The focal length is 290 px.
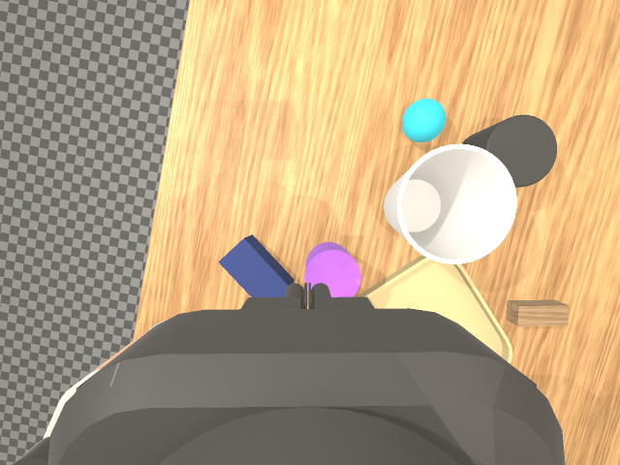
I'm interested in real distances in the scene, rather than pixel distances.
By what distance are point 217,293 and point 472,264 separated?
23.4 cm

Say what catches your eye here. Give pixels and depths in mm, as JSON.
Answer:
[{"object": "cylinder", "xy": [333, 269], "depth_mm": 214}, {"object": "ball", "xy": [423, 120], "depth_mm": 221}, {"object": "cup", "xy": [453, 203], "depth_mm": 237}, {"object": "block", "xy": [256, 269], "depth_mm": 231}]

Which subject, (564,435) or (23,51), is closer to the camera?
(564,435)

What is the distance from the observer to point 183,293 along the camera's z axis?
0.266 m

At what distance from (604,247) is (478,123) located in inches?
6.36

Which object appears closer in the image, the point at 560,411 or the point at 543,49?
the point at 543,49

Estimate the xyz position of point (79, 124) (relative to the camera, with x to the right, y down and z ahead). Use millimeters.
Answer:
(-893, -419, 1124)

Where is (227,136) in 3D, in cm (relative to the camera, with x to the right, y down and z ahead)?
(-7.3, -8.5, 25.5)

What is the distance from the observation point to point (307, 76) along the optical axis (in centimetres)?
25.0

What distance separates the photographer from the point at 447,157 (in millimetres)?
194

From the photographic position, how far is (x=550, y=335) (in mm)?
268

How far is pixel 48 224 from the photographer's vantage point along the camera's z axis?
3.796ft

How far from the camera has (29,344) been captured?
3.934 feet

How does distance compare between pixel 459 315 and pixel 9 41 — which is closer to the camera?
pixel 459 315

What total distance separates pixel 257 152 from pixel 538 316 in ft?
0.929

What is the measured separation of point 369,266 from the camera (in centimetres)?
26.4

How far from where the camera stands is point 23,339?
1197 mm

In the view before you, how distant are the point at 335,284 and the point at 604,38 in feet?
1.018
